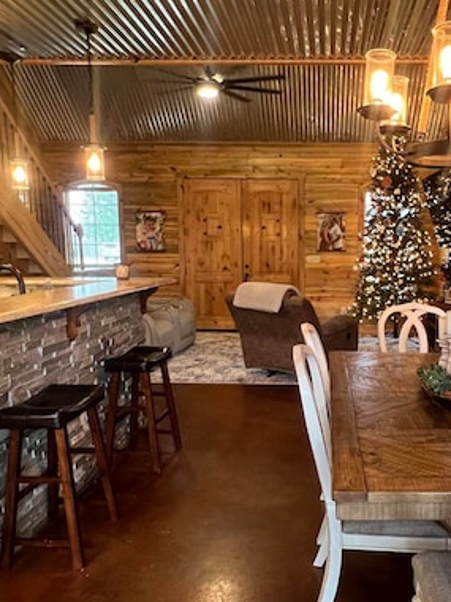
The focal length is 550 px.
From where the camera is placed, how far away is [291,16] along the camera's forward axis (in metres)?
3.56

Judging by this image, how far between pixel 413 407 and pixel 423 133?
5.66ft

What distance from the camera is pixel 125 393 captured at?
429 centimetres

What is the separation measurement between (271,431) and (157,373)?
7.43ft

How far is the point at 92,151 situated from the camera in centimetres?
431

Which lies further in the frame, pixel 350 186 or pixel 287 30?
pixel 350 186

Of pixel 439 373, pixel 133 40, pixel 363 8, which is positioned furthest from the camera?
pixel 133 40

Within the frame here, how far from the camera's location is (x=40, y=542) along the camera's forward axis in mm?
2433

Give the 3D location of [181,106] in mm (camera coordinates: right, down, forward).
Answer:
(-494, -2517, 7587)

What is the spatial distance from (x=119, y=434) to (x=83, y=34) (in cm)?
271

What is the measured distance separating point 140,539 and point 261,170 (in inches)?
258

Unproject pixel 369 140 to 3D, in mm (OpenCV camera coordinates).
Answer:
(2130, -2304, 7846)

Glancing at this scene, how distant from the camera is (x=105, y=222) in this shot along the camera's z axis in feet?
29.5

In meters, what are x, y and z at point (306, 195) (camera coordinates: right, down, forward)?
(1.27, -1.55, 8.24)

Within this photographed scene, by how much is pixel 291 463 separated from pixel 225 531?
86 centimetres

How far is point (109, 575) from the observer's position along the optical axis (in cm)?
235

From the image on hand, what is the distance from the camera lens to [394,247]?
6134 millimetres

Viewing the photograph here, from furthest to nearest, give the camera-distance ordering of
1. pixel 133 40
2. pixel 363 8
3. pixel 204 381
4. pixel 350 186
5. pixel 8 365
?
pixel 350 186, pixel 204 381, pixel 133 40, pixel 363 8, pixel 8 365

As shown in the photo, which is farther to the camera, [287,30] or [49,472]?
[287,30]

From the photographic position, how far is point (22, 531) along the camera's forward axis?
2703 mm

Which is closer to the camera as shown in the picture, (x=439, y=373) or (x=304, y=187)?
(x=439, y=373)

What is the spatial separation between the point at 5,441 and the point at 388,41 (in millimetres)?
3495

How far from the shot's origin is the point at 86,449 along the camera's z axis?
9.24 ft
